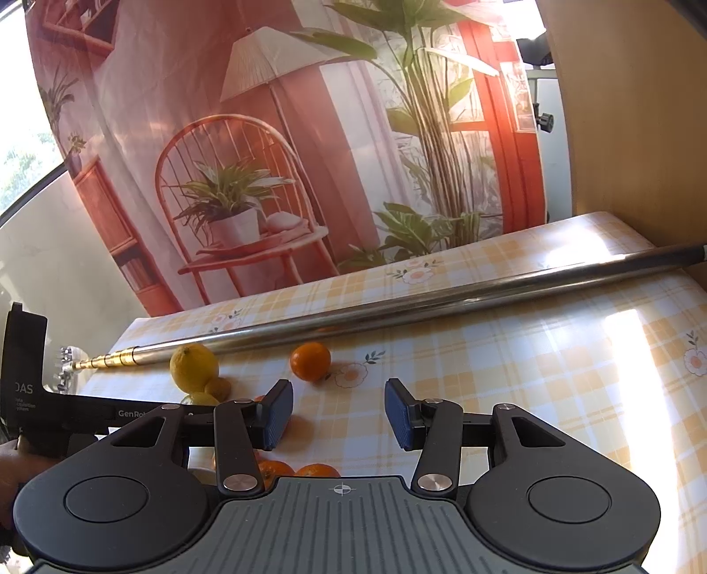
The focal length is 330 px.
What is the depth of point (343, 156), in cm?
63.3
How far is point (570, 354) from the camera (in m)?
0.224
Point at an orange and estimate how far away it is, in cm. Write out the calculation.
Pixel: (310, 361)
Endpoints: (296, 376), (325, 347)
Apparent span = sqrt((325 - 296)**2 + (376 - 347)**2) = 41 px
Real span ~ 3.9 cm
Depth = focal length * real span / apparent span = 330 * 3.9 / 41 = 31.4 cm
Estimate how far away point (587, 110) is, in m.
0.318
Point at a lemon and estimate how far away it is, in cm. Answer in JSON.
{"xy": [192, 363], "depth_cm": 31.8}
